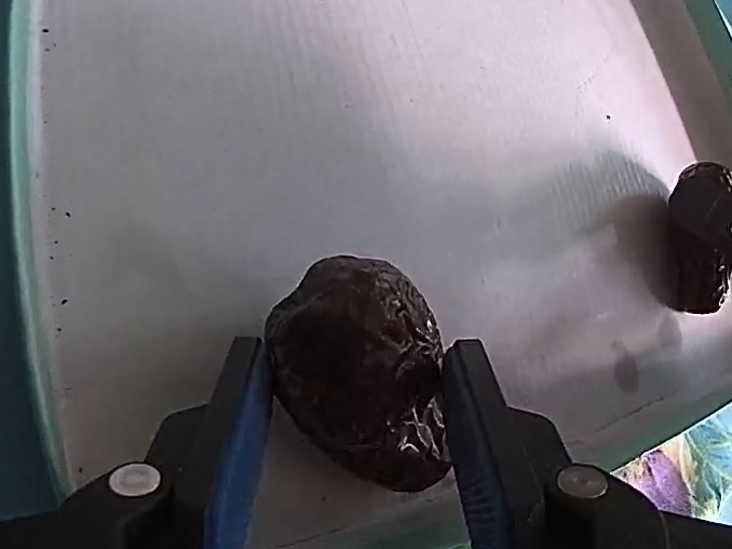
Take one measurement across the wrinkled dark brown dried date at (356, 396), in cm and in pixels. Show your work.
Physical size ≈ 4.3 cm
Edges: (347, 256), (362, 477)
Apparent size = √((362 − 347)² + (477 − 256)²) = 222 px
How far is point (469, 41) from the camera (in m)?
0.21
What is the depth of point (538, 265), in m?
0.19
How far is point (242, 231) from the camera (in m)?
0.15
